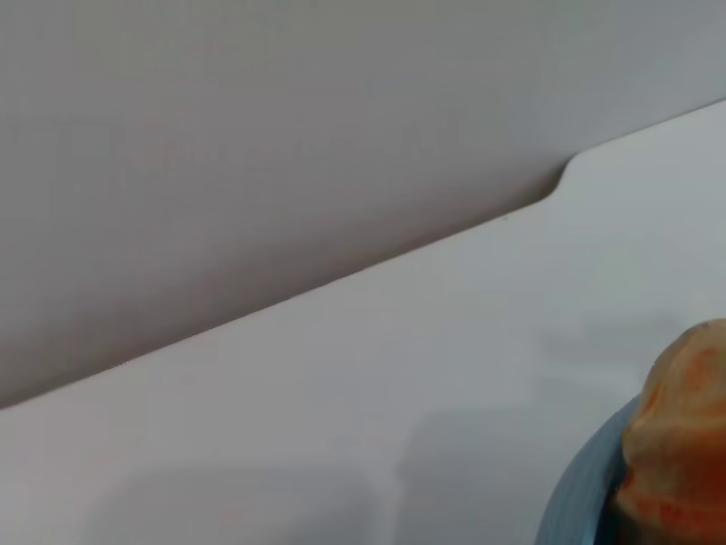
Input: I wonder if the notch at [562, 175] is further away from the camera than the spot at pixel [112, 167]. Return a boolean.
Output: true
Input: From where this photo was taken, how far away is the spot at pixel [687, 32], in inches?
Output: 15.8 in
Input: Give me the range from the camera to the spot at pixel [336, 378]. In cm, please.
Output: 31.4 cm
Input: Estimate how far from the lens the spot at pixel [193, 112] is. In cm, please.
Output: 25.8 cm
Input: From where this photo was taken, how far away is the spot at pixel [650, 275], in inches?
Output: 14.9 in
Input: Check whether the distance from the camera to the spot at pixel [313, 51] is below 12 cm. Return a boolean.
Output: false
